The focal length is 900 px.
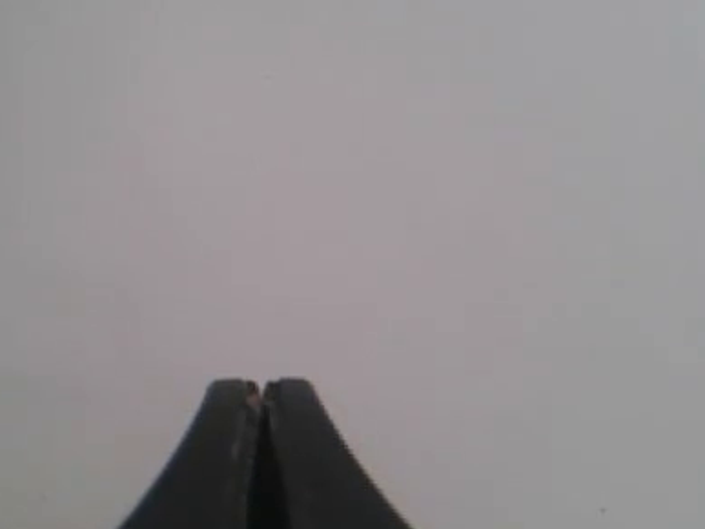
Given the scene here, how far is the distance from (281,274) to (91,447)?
22.5 cm

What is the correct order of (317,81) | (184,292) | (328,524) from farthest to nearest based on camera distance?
(184,292)
(317,81)
(328,524)

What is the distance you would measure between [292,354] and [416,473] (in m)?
0.130

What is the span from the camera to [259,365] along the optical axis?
705 mm

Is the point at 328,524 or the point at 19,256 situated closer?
the point at 328,524

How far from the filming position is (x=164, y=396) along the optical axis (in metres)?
0.721

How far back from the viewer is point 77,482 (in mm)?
754

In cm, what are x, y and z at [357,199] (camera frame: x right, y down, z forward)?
(0.4, -4.7, 65.8)

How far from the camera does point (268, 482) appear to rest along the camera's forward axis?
0.324 feet

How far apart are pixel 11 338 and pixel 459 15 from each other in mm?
435

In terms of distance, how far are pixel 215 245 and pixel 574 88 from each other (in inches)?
11.05

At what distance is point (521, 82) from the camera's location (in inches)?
24.46

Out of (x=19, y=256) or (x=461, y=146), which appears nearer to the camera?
(x=461, y=146)

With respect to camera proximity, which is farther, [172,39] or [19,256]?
[19,256]

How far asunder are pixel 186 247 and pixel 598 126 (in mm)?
309

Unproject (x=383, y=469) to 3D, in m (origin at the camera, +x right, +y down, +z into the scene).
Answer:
(0.023, 0.157, 0.717)

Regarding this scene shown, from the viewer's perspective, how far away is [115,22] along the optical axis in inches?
25.17

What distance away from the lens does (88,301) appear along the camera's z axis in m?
0.705

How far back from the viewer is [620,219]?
640 millimetres

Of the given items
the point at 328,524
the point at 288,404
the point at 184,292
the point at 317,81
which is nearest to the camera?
the point at 328,524

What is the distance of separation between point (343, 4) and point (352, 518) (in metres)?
0.573

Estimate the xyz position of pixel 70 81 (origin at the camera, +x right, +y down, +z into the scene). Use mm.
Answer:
(-213, -138, 655)

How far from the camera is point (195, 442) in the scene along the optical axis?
97 mm
